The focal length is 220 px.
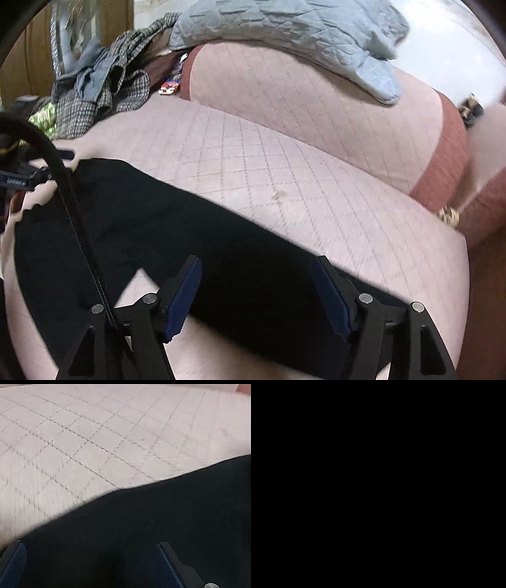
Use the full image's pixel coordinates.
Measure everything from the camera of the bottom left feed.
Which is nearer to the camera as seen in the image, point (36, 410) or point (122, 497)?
point (122, 497)

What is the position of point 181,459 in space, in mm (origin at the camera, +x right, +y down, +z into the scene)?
(71, -33, 262)

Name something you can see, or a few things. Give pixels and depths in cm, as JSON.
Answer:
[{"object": "cloth", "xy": [162, 516], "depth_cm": 19.2}]

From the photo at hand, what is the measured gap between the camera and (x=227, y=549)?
0.602 feet

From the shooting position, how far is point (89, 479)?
0.707 ft

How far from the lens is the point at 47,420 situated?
262 millimetres

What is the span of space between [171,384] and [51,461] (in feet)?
1.126

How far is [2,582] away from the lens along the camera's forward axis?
0.242 ft

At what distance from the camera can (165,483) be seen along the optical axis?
219mm

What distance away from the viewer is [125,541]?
0.559 feet

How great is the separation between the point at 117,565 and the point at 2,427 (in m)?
0.224

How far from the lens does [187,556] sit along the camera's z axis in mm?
173

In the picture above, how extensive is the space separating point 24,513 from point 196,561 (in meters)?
0.158

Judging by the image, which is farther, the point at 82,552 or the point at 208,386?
the point at 208,386

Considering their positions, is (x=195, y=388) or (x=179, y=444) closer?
(x=179, y=444)

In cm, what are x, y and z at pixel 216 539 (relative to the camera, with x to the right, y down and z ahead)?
(8.8, 4.9, 18.8)

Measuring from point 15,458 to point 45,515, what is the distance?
8.2cm

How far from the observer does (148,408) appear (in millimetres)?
321
